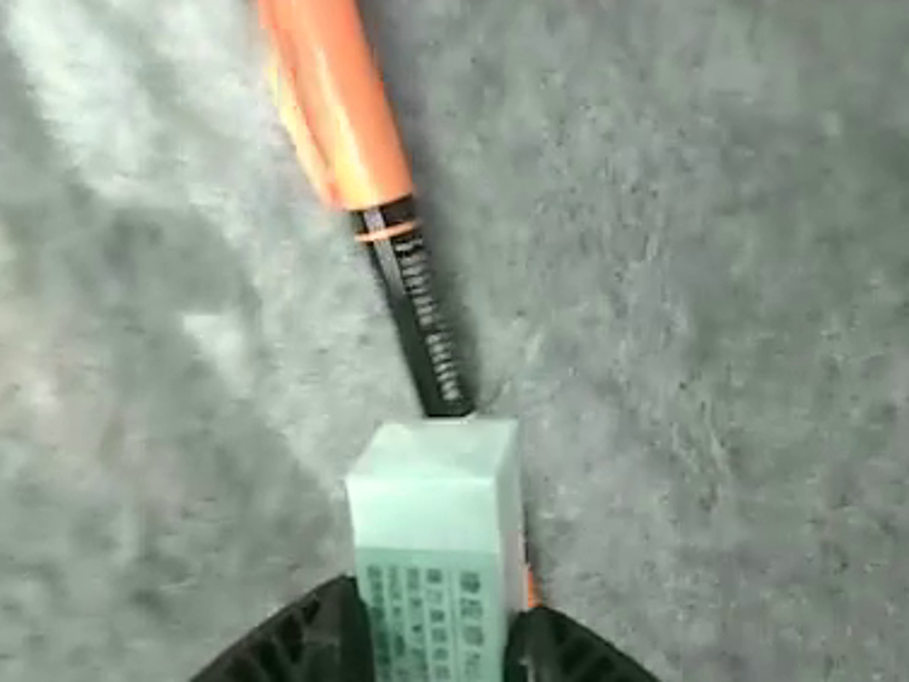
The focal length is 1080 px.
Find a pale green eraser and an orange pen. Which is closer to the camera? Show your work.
Pale green eraser: at (432, 488), depth ≈ 12.7 cm
Orange pen: at (331, 97), depth ≈ 17.4 cm
Compare the depths: 12.7 < 17.4
Answer: pale green eraser
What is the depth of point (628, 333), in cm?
20.3
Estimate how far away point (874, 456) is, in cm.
21.4
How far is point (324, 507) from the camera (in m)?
0.214
